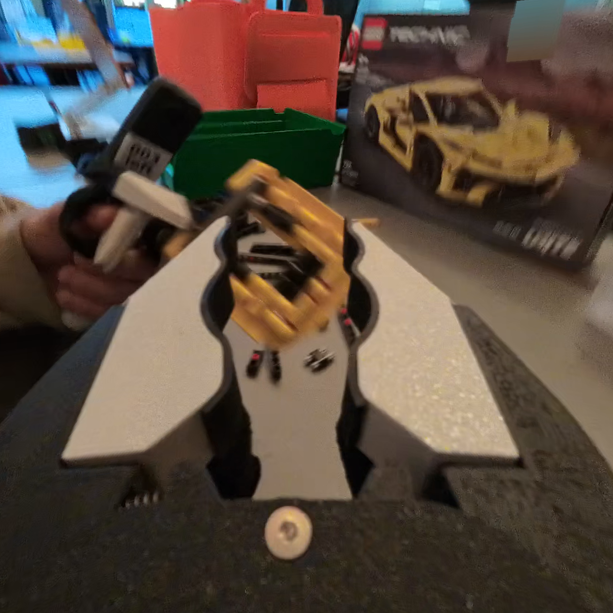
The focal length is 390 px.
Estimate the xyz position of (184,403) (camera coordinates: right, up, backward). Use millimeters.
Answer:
(-22, -17, -72)

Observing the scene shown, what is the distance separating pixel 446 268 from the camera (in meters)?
0.452

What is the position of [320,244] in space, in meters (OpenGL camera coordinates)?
(0.006, 0.030, -0.179)

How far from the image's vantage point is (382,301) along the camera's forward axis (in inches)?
3.78

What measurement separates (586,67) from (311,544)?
1.673ft

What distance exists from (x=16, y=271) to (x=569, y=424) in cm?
31.9

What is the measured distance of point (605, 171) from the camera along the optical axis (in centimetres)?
40.0

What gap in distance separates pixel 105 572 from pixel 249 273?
0.138 metres

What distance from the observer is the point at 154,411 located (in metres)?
0.071

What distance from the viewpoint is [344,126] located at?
61.8 cm

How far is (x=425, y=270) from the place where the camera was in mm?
443

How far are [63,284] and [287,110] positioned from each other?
2.045ft

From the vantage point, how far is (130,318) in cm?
8.9

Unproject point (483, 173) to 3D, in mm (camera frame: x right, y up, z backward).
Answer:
(224, 173, -488)

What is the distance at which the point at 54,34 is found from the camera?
3520mm

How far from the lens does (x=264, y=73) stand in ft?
2.324
